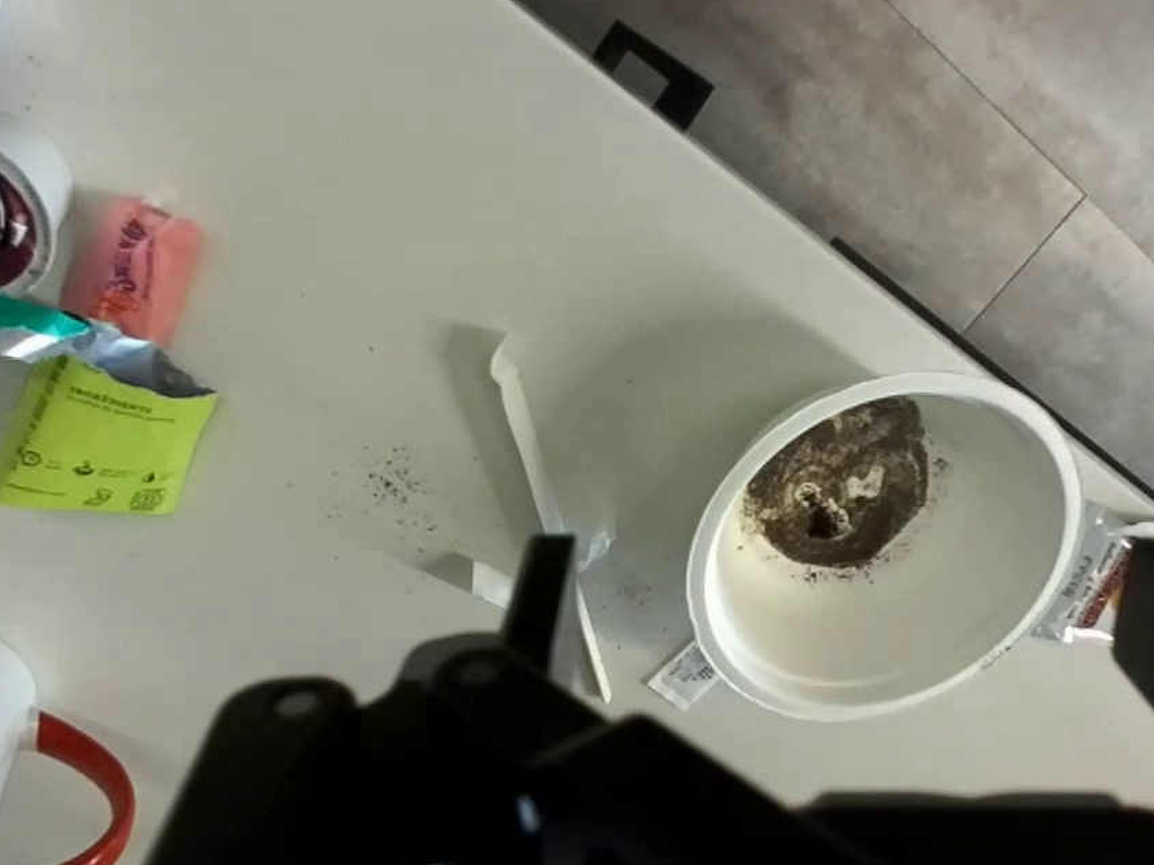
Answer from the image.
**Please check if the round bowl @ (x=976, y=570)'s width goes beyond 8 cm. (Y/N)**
Y

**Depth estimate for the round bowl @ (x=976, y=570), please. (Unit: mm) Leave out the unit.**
419

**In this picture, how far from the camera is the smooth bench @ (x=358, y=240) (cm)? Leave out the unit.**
33.3

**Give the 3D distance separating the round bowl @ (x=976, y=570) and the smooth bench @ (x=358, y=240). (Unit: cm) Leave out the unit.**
27.3

